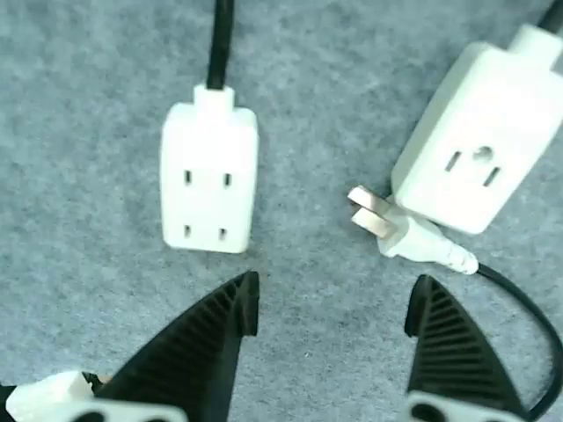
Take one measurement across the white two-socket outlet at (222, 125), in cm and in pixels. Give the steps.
Real size ≈ 2.8 cm
Opposite edges: (164, 123), (257, 127)
Size in the image = √((257 - 164)² + (127 - 123)²) = 93 px
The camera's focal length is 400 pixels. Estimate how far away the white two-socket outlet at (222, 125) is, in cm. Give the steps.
Distance from the camera = focal length × real size / size in the image = 400 × 2.8 / 93 = 12.0 cm
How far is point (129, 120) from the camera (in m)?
0.140
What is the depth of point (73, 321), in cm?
20.5
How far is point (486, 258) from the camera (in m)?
0.153
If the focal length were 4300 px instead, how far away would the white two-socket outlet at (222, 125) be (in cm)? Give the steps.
Distance from the camera = focal length × real size / size in the image = 4300 × 2.8 / 93 = 129.5 cm
